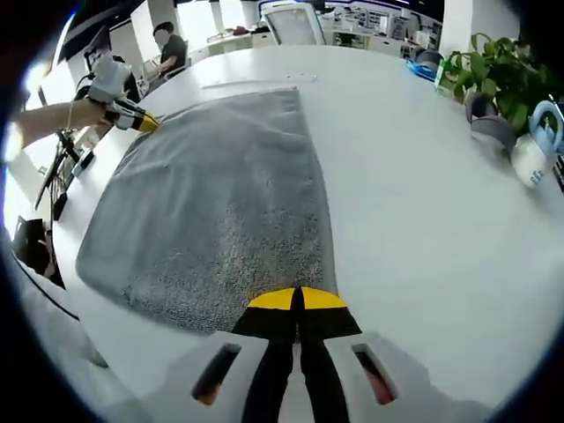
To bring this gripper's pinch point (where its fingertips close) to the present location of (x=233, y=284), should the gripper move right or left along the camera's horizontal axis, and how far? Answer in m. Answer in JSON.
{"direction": "left", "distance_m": 0.052}

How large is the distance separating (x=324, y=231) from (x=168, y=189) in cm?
17.8

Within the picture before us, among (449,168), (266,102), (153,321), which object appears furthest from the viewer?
(266,102)

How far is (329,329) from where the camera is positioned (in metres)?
0.07

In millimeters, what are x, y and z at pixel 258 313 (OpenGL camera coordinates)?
(-16, -51, -77)

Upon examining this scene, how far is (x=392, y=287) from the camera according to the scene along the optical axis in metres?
0.12

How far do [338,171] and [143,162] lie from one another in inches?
11.47

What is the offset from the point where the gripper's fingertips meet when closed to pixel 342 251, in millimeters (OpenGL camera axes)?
(27, 20, -8)

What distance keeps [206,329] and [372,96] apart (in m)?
0.39

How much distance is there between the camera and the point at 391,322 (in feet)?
0.33

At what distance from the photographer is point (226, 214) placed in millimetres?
156

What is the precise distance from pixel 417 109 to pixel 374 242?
0.29 meters

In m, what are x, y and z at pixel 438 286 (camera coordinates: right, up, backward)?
(0.122, -0.068, -0.109)

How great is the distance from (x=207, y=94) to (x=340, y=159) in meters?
0.35

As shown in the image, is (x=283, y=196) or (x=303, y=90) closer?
(x=283, y=196)

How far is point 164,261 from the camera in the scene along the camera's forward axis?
135 mm

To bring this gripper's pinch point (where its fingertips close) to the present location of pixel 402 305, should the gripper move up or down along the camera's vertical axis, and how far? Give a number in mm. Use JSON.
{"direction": "down", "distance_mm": 19}

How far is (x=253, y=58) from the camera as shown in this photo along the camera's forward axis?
519 millimetres

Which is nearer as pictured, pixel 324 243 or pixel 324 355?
pixel 324 355

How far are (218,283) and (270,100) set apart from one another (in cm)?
27.9

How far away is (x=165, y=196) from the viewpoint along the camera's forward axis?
17.8 cm

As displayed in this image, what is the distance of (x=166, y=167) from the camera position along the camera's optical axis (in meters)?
0.20

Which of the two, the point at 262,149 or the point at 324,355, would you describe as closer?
the point at 324,355

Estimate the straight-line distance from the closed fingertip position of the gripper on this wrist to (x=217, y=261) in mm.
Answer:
70

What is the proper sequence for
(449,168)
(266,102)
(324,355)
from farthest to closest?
(266,102) > (449,168) > (324,355)

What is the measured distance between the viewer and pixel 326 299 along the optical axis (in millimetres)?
91

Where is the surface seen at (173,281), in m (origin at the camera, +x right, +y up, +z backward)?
(-0.102, -0.065, -0.126)
